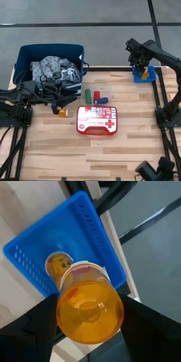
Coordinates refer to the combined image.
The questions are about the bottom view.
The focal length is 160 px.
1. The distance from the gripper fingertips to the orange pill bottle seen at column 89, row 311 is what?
My estimate: 1.9 centimetres.
